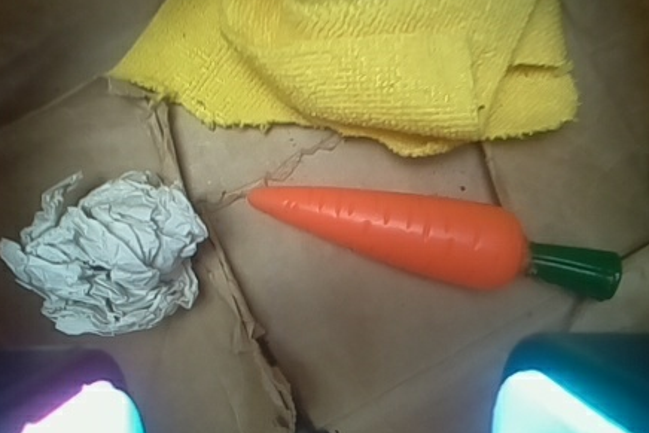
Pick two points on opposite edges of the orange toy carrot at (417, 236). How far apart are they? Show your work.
True span ≈ 12.4 cm
Endpoints: (270, 215), (619, 266)
Apparent span = √((619 − 270)² + (266 − 215)²) = 353 px
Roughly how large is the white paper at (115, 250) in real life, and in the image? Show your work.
True span ≈ 5.7 cm
Endpoints: (44, 299), (190, 201)
Apparent span = √((190 − 44)² + (299 − 201)²) = 176 px
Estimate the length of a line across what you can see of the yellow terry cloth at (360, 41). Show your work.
True span ≈ 15.5 cm
Endpoints: (152, 20), (571, 64)
Apparent span = √((571 − 152)² + (64 − 20)²) = 421 px
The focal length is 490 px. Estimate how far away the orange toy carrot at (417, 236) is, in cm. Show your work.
Distance from the camera = focal length × true span ÷ apparent span = 490 × 12.4 ÷ 353 = 17.2 cm
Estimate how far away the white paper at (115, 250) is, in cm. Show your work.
Distance from the camera = focal length × true span ÷ apparent span = 490 × 5.7 ÷ 176 = 15.9 cm
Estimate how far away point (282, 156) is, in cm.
19.1
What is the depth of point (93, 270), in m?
0.155
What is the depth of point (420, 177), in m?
0.189
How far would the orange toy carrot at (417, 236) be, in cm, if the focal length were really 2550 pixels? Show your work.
Distance from the camera = focal length × true span ÷ apparent span = 2550 × 12.4 ÷ 353 = 89.6 cm
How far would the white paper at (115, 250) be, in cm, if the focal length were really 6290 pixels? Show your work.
Distance from the camera = focal length × true span ÷ apparent span = 6290 × 5.7 ÷ 176 = 203.7 cm
